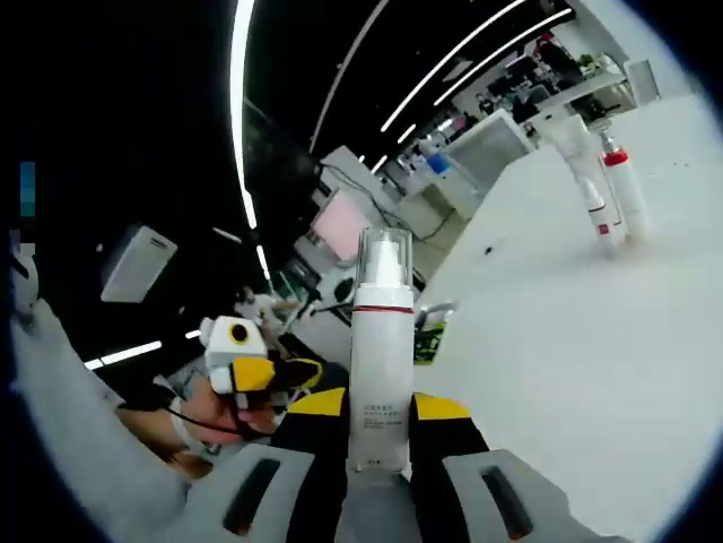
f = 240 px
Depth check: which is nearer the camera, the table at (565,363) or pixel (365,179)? the table at (565,363)
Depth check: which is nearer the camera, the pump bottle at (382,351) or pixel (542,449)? the pump bottle at (382,351)
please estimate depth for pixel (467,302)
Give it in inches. 17.0 inches
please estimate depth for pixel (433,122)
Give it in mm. 4733 millimeters
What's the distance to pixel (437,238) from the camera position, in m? 3.518 meters
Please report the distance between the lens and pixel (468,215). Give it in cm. 290.9 centimeters
